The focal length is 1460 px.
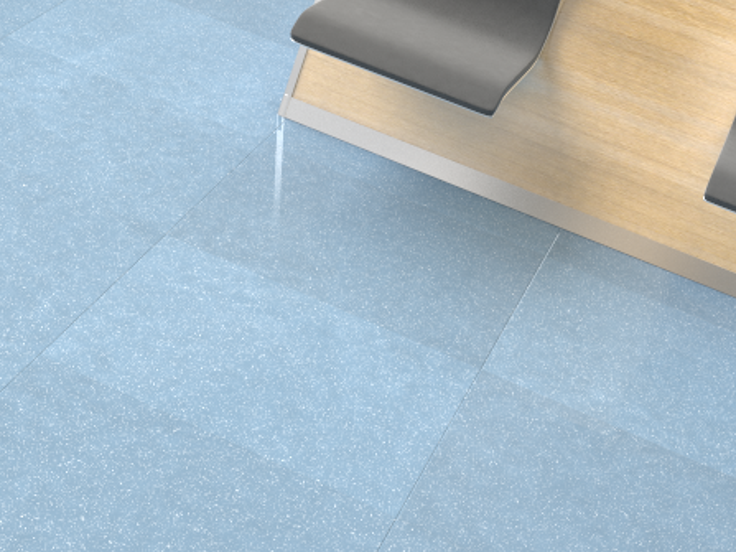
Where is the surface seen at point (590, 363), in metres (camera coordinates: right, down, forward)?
(0.47, 0.18, 3.11)

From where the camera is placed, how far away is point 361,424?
2.81 metres

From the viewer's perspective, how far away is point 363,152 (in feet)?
11.8

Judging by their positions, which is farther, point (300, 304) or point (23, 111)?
point (23, 111)

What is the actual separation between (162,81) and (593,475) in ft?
5.07

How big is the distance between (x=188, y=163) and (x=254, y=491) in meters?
1.04

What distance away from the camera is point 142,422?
268 centimetres

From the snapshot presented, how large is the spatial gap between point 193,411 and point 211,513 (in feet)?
0.84

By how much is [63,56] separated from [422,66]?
3.38 ft

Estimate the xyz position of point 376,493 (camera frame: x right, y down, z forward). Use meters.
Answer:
(0.01, 0.39, 2.67)

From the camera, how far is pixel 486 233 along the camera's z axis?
3434 mm

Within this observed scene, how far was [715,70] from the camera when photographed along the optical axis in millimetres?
3354

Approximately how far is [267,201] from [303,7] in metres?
1.04

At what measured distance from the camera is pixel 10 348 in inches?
109

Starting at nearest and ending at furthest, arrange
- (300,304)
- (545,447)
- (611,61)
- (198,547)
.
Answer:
(198,547) < (545,447) < (300,304) < (611,61)

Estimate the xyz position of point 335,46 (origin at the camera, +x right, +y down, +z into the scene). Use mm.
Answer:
(-73, -504, 3189)

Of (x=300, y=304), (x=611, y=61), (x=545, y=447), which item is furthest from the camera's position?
(x=611, y=61)

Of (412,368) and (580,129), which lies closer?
(412,368)

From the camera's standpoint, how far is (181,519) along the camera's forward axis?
8.25 feet

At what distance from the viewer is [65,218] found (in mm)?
3128

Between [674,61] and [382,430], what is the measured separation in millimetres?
1194

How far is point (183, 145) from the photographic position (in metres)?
3.46

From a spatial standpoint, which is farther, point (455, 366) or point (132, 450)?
point (455, 366)
